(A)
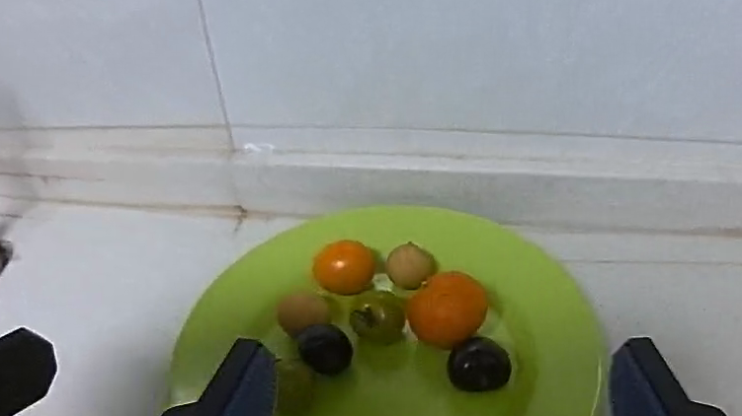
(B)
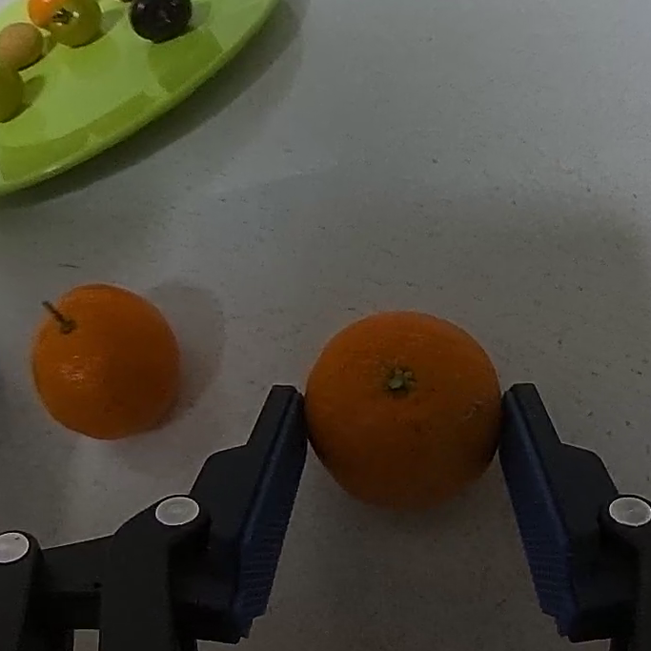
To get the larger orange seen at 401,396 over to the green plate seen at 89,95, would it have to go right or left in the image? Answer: left
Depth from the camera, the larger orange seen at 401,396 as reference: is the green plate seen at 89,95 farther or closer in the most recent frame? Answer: farther
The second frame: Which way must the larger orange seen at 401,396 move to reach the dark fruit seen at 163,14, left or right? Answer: left
